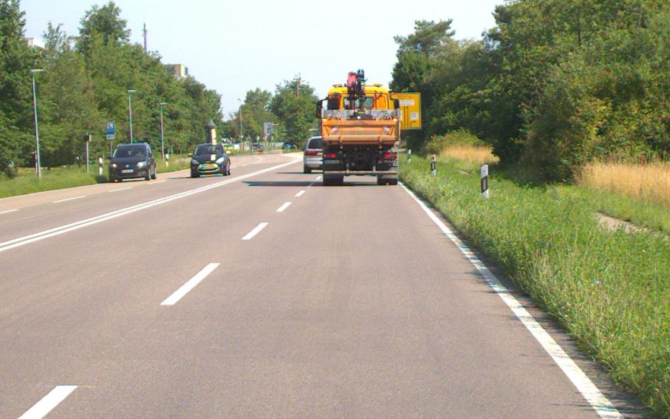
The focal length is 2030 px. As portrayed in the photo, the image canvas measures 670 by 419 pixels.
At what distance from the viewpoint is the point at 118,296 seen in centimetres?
1928

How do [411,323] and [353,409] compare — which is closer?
[353,409]

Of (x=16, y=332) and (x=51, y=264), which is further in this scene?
(x=51, y=264)

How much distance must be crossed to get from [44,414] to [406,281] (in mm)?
10334

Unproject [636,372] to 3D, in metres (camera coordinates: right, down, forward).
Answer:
(1.86, 1.00, 12.54)

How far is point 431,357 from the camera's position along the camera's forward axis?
46.5ft

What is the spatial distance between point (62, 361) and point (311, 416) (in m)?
3.18

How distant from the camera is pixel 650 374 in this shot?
11719mm

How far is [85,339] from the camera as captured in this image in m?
15.4

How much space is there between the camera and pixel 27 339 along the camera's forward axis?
50.3 feet

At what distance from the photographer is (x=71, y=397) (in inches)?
473

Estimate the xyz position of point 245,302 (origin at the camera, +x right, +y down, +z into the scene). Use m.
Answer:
(-0.82, 0.85, 18.66)

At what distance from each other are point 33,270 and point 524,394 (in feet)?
38.7

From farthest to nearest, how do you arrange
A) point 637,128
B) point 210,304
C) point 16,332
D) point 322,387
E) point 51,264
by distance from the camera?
point 637,128 > point 51,264 > point 210,304 > point 16,332 > point 322,387

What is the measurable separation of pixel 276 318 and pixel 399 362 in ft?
11.2

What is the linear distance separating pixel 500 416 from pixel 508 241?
46.0 feet

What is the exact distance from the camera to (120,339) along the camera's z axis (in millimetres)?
15365

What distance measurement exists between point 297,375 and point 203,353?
1.50 meters

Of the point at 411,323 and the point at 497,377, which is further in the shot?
the point at 411,323

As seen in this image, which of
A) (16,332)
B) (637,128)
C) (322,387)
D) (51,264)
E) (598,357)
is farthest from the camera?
(637,128)

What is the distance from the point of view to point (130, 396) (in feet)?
39.6

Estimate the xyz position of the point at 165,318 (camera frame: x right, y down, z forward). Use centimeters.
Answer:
(-143, 91, 1725)

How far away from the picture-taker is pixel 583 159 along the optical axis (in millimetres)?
56806
